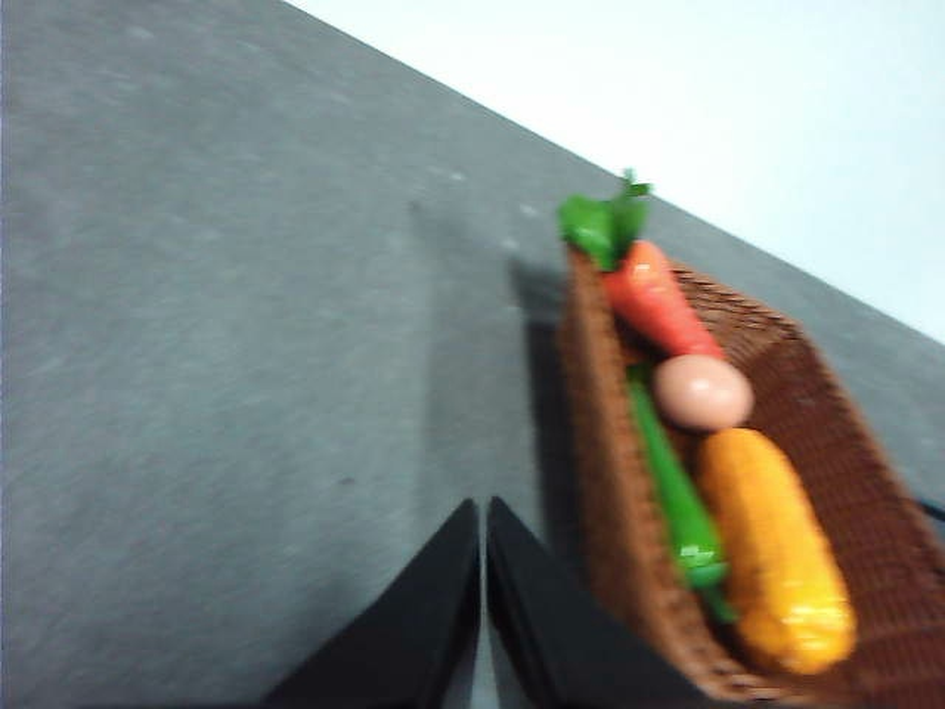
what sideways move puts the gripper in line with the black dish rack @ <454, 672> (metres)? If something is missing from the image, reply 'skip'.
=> skip
Point to a wicker basket. If something is missing from the image, reply 'skip'.
=> <864, 442>
Find an egg and give the pixel. If something is missing from the image, reply 'skip'.
=> <703, 392>
